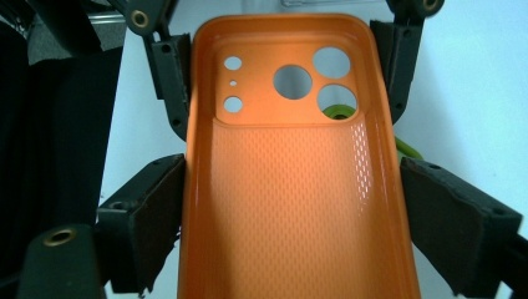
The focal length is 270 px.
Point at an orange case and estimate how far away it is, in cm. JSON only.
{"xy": [295, 229], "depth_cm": 8.6}
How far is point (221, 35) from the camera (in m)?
0.10
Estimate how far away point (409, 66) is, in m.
0.09
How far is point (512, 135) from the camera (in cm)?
18.8
